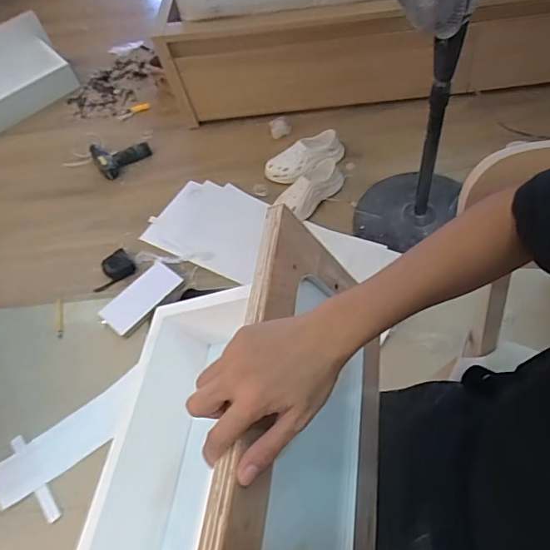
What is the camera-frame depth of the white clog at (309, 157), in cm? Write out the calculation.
Edges: (264, 175), (341, 142)
True size parallel to the image plane ≈ 27.8 cm
Apparent size = sqrt((341 - 264)^2 + (175 - 142)^2) = 84 px
Focal length ≈ 480 px
Depth = focal length * true size / apparent size = 480 * 27.8 / 84 = 158.9 cm
